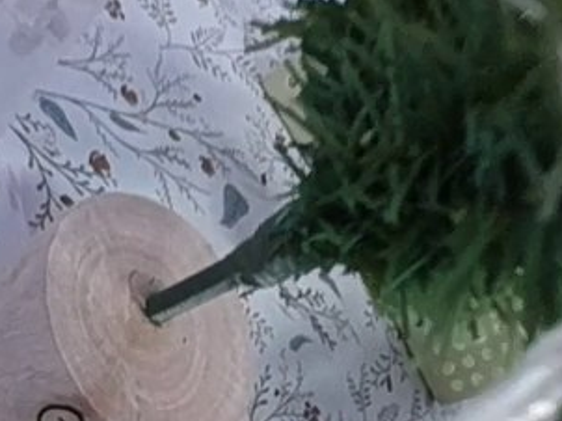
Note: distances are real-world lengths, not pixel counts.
| dist the point at x=267, y=187 to the point at x=200, y=200 | 0.070 m |
| larger camera distance the point at x=267, y=187 or the point at x=200, y=200 | The point at x=267, y=187 |
| farther target (the point at x=105, y=149, the point at x=388, y=194) | The point at x=105, y=149 |
| distance from camera to the point at x=479, y=364 | 0.417 m |
| the point at x=114, y=392 or the point at x=131, y=92 nearer camera | The point at x=114, y=392 |
| distance from the point at x=131, y=92 to the point at x=114, y=392 | 0.185 m |
| the point at x=388, y=194 → the point at x=479, y=364 length | 0.341 m |
